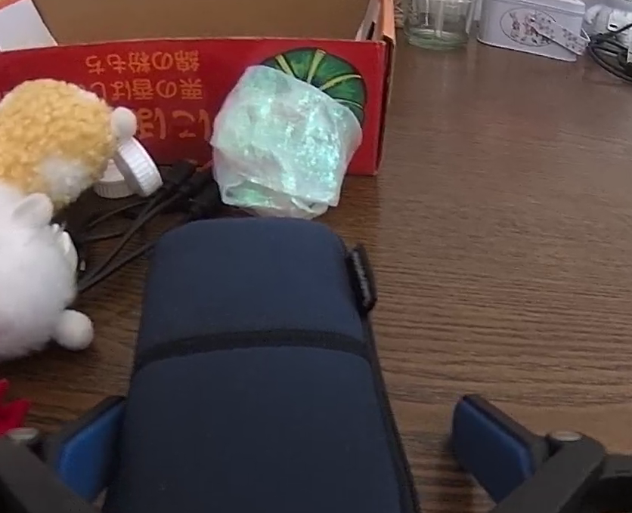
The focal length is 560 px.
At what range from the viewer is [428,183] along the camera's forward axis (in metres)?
0.28

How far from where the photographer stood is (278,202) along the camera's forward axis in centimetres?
22.2

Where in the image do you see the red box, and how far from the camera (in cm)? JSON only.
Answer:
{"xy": [142, 80], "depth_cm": 25.8}

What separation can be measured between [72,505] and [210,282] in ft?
0.34

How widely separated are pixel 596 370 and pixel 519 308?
0.04 meters

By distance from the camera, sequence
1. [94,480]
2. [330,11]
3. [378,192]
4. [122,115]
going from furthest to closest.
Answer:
[330,11]
[378,192]
[122,115]
[94,480]

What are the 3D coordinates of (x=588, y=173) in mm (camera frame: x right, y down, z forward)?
(159, -49, 300)

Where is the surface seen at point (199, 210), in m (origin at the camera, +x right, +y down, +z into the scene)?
(-0.050, -0.020, 0.240)

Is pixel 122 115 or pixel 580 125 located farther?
pixel 580 125

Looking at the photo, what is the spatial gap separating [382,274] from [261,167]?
6.4 centimetres

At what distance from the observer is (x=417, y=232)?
0.804 ft

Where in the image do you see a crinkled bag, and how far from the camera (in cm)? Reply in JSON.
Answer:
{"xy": [286, 149], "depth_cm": 21.8}

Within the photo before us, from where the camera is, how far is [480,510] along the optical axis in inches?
5.46

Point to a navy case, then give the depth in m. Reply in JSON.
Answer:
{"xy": [256, 369], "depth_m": 0.139}

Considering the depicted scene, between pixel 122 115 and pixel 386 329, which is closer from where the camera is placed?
pixel 386 329

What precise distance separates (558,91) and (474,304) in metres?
0.30

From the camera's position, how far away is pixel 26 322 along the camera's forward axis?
15.1 centimetres

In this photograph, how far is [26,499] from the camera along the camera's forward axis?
0.07 m

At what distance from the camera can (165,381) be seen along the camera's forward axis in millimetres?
137

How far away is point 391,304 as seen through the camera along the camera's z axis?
20.7cm
